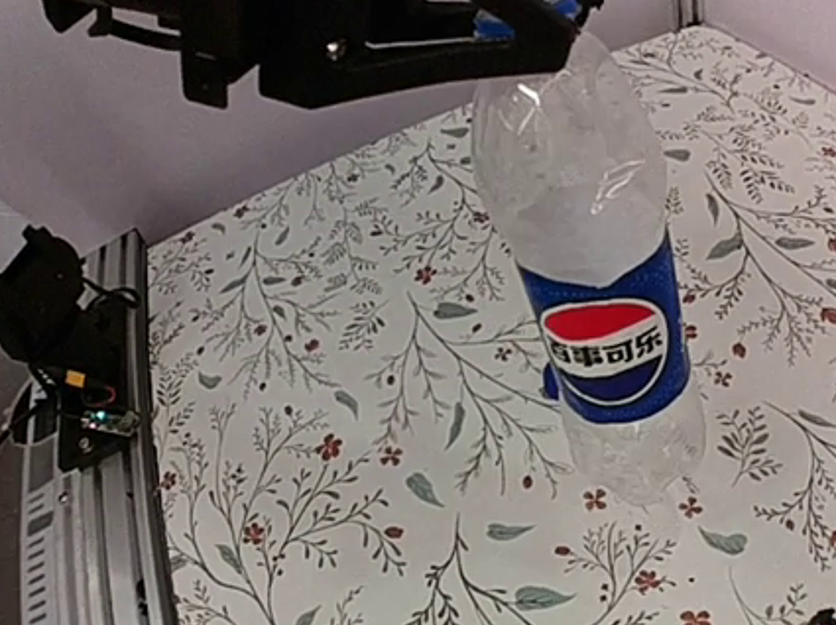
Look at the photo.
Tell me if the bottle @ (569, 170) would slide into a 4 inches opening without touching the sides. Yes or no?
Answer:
yes
